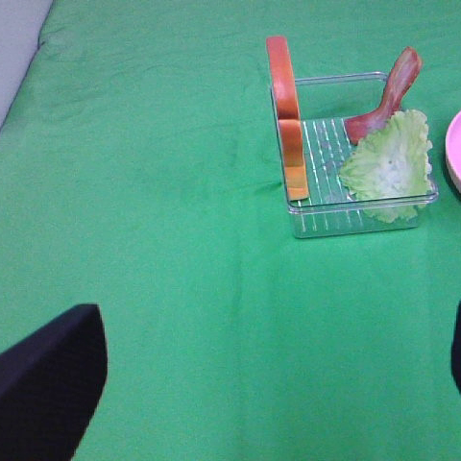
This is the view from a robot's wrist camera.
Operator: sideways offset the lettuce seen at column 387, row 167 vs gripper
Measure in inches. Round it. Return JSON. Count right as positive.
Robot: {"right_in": 5}
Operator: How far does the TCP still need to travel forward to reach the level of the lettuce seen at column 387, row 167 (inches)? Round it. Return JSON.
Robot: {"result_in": 14}
